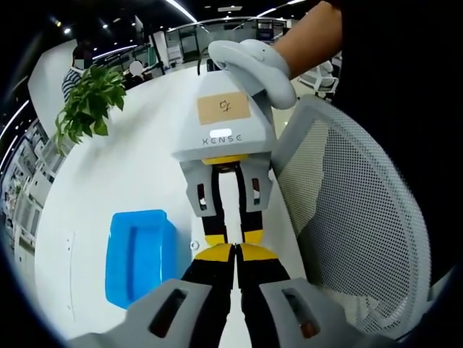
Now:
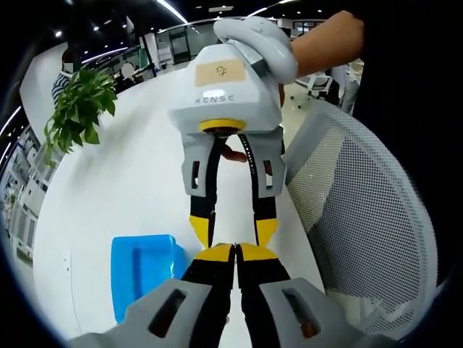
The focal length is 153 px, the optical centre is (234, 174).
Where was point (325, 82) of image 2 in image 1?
[332, 83]
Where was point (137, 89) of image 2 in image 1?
[145, 87]
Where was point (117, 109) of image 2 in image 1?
[126, 104]
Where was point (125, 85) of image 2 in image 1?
[134, 81]
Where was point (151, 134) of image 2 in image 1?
[156, 128]
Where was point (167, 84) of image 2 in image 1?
[175, 82]
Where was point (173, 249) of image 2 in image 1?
[164, 224]
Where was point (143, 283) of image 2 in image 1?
[136, 258]
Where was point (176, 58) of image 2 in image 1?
[185, 56]
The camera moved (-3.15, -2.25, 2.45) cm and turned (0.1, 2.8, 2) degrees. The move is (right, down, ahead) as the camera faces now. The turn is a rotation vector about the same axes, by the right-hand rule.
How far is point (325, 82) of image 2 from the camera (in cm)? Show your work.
Match in image 1: (332, 83)
Lens distortion: too large to triangulate
Depth ≈ 145.5 cm
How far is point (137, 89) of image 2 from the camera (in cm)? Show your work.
Match in image 1: (145, 87)
Lens distortion: too large to triangulate
Depth ≈ 99.1 cm
